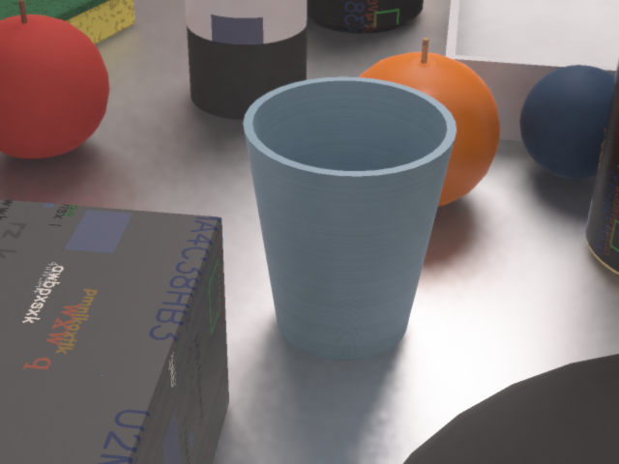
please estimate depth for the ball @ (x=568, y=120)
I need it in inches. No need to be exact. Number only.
17
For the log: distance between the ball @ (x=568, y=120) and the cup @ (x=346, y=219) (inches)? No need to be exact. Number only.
6
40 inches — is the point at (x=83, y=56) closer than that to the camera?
yes
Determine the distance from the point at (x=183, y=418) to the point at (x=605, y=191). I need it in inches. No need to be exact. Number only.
8
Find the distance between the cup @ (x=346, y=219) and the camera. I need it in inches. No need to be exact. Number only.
13
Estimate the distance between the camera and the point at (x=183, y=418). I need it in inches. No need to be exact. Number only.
11
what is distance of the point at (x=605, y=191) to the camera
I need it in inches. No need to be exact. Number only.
16
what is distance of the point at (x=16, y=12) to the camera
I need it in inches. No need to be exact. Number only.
22
